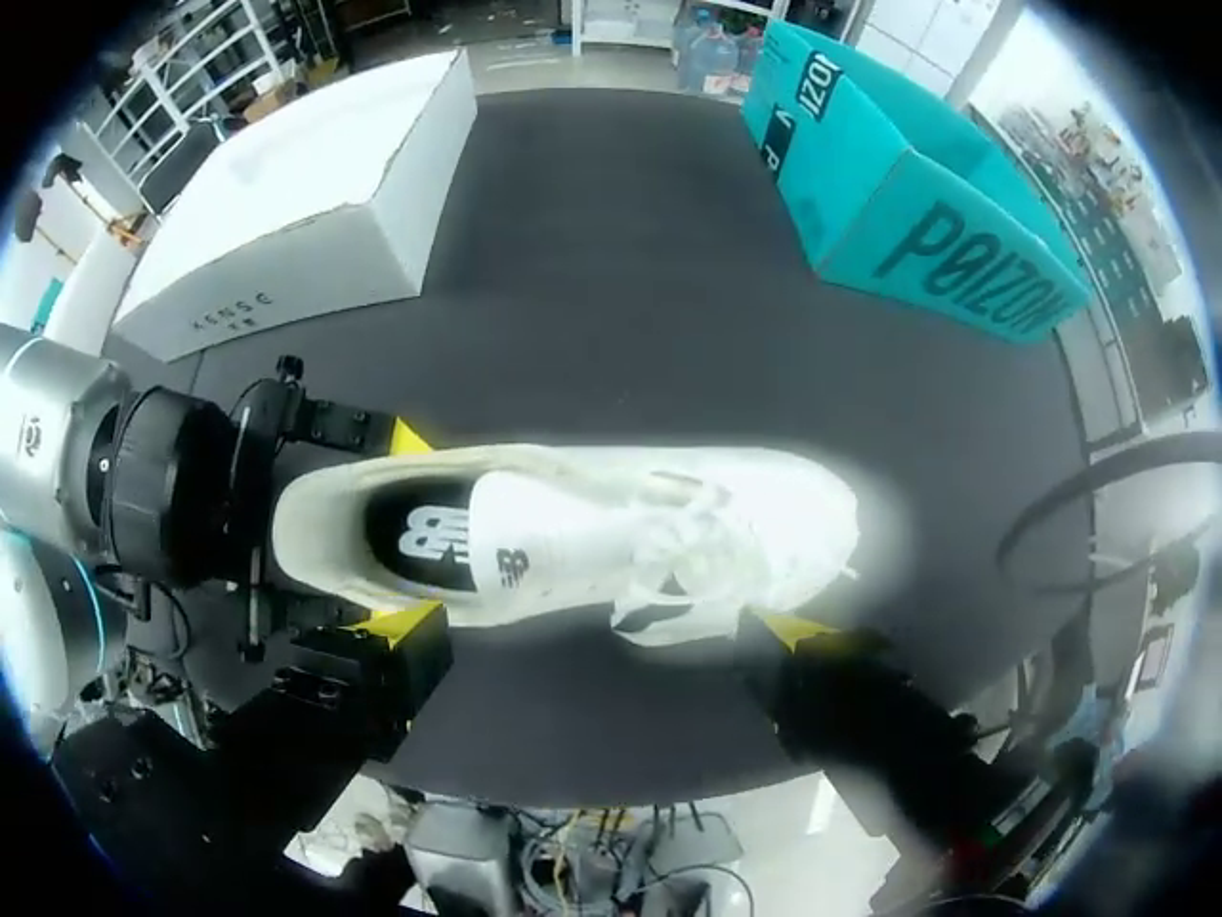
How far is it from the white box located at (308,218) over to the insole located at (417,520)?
20.4 centimetres.

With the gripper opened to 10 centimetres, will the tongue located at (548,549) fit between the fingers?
Yep.

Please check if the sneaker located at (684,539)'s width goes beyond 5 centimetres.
Yep.

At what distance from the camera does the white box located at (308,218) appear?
16.9 centimetres.

